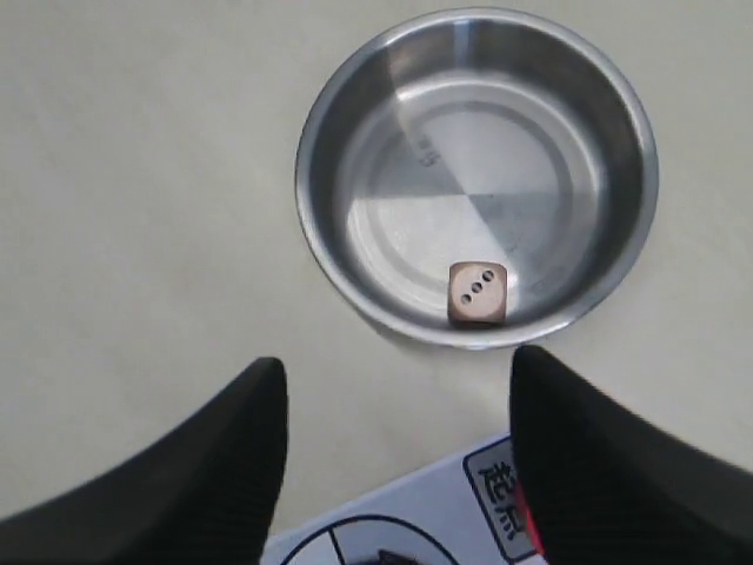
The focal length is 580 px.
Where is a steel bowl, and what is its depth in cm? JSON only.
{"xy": [477, 134], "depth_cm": 33.7}
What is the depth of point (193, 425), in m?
0.089
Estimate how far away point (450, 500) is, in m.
0.295
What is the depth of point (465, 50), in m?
0.326
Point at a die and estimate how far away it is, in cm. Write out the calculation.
Position in the image: (477, 288)
Endpoints: (477, 261), (477, 321)
Size in the image = 321 - 261 = 60 px
Actual size ≈ 3.0 cm
Depth = focal length × actual size / size in the image = 580 × 3.0 / 60 = 29.0 cm
